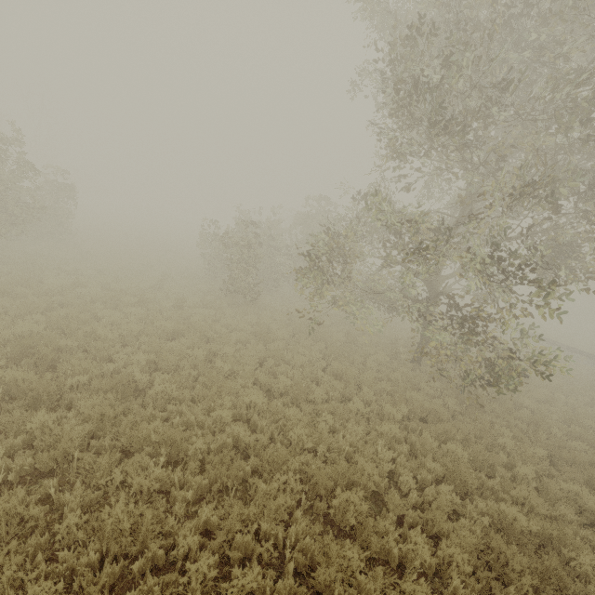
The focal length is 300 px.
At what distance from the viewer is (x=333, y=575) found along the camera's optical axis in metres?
4.13

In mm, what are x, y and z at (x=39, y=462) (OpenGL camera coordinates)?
(-4224, -2702, -4871)

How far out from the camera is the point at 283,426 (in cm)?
748

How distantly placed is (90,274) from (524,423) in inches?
771

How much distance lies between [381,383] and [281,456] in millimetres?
5792

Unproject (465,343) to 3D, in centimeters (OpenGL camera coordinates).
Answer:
(494, -135, -875)

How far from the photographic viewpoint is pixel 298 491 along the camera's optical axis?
224 inches

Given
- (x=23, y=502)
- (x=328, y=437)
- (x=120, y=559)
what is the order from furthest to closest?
1. (x=328, y=437)
2. (x=23, y=502)
3. (x=120, y=559)

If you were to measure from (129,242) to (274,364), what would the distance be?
71.2 ft

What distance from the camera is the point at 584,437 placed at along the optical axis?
9.95 metres

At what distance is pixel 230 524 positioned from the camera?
471 centimetres

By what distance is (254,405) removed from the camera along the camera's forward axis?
8211 millimetres

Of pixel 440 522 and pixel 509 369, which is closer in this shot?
pixel 440 522

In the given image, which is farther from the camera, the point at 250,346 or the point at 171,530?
the point at 250,346

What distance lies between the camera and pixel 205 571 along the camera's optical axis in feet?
12.7

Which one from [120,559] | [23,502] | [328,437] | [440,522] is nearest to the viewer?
[120,559]

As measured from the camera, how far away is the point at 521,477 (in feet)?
24.2

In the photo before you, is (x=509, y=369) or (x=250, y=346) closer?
(x=509, y=369)

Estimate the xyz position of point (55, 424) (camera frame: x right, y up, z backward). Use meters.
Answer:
(-4.65, -2.43, -5.71)

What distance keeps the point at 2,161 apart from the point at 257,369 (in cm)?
1440

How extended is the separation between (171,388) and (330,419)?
4.05 meters

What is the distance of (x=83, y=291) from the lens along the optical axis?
1222 cm
